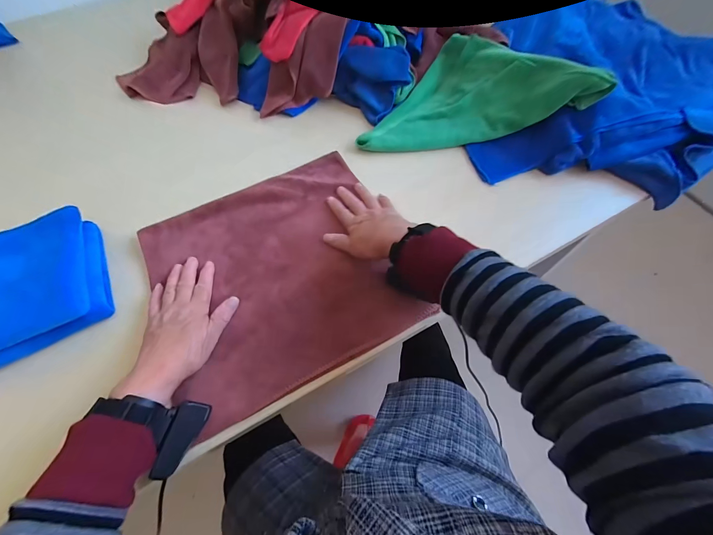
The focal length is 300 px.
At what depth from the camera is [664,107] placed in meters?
0.499

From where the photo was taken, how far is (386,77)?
0.568m

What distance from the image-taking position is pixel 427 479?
0.376 m

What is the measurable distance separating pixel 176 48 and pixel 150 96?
0.396ft

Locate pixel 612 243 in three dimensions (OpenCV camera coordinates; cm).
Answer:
(116.2, -10.9, 138.0)

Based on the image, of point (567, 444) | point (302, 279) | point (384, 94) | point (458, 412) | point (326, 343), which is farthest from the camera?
point (384, 94)

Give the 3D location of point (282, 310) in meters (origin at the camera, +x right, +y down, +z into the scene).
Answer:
(-0.095, 0.055, 0.389)

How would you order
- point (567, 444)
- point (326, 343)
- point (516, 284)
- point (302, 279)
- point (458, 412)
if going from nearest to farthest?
point (567, 444) → point (516, 284) → point (326, 343) → point (302, 279) → point (458, 412)

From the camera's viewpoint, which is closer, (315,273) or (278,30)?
(315,273)

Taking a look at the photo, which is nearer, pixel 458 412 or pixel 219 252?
pixel 219 252

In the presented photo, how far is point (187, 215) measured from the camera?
468 millimetres

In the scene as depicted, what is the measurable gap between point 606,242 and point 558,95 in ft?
4.150

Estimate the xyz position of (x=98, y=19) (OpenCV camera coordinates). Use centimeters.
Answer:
(-69.3, -66.7, 81.9)

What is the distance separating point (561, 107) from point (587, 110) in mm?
40

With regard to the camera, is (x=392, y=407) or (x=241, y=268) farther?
(x=392, y=407)

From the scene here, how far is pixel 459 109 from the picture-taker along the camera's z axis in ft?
1.787

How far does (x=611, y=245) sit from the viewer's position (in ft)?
4.563

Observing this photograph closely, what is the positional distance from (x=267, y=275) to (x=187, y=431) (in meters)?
0.198

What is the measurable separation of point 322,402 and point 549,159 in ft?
2.991

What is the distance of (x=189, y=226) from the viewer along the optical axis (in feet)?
1.516

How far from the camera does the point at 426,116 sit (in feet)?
1.821

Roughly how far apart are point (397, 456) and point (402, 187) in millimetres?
406

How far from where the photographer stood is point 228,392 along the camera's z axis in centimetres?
34.9
